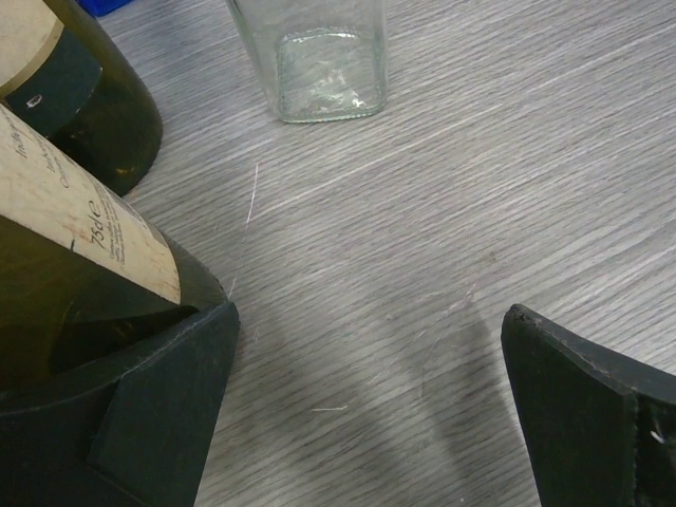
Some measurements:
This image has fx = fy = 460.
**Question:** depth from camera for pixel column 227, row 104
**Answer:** 21.8 cm.

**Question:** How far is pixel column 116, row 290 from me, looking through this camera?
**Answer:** It's 10.9 cm away.

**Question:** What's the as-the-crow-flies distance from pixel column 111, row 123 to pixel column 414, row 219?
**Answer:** 12.2 cm

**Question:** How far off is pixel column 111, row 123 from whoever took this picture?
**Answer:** 17.9 cm or so.

